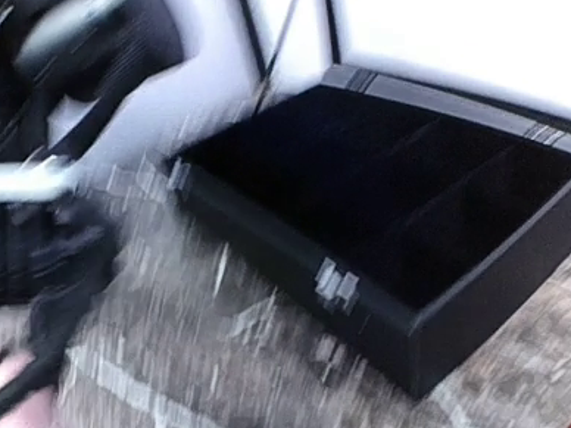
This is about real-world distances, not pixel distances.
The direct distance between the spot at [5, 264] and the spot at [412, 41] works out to 18.6 in.
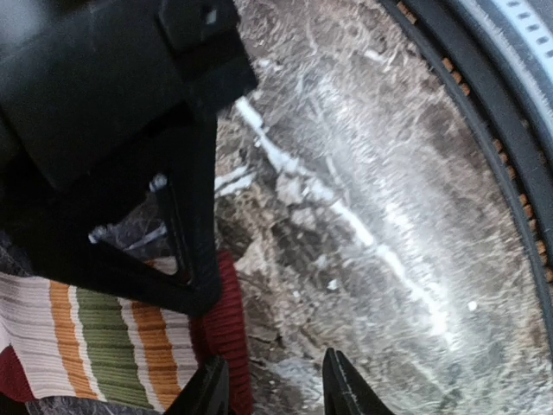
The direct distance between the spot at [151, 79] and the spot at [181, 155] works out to 1.4 in.
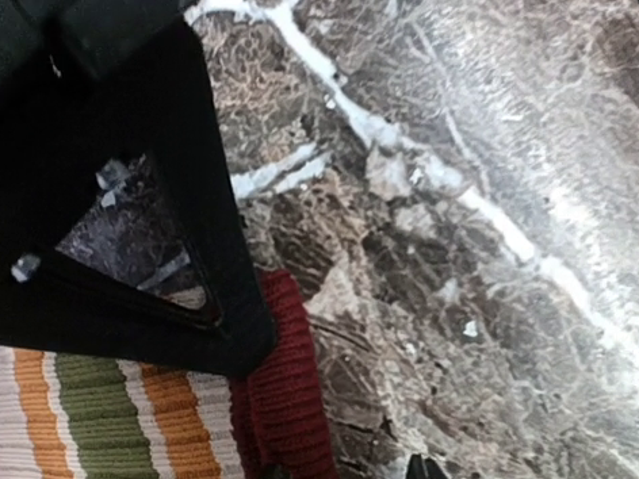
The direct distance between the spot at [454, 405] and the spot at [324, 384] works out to 1.4 in.
